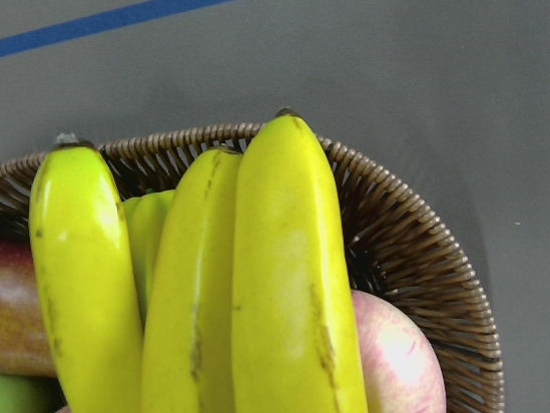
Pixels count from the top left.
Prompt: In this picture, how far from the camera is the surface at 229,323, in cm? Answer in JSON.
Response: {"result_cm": 15.4}

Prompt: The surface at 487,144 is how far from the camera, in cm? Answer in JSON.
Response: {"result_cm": 22.2}

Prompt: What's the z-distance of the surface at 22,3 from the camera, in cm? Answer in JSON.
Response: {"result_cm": 27.2}

